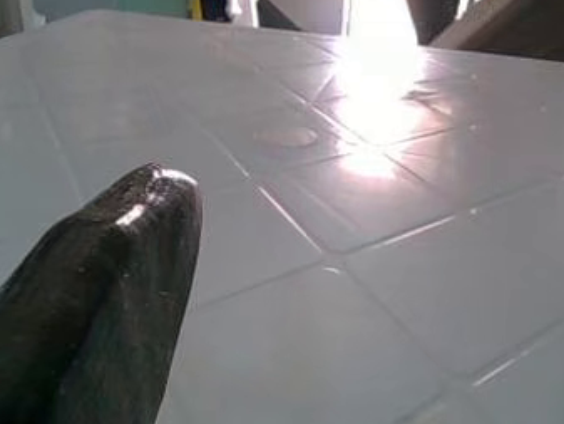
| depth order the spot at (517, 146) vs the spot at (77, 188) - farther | The spot at (517, 146). |
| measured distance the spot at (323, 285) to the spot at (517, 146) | 0.276 m. |
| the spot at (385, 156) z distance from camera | 0.515 m. |
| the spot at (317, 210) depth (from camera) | 0.434 m. |
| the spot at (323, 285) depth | 0.356 m. |
